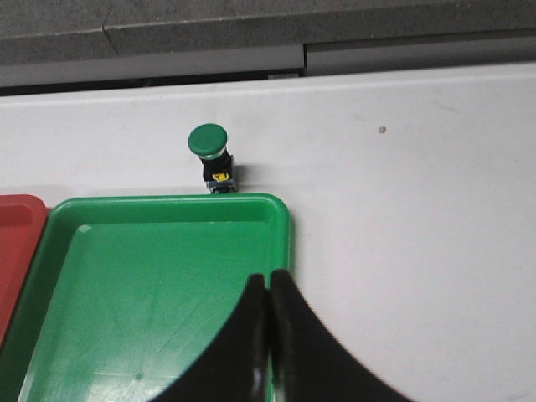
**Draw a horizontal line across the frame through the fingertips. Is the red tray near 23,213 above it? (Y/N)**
Y

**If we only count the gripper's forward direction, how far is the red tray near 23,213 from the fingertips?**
approx. 30.6 cm

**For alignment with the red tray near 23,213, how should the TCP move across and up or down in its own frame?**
left: 26.2 cm, down: 10.6 cm

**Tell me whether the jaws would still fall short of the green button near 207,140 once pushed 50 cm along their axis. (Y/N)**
N

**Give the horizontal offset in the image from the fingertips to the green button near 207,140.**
left: 6.0 cm

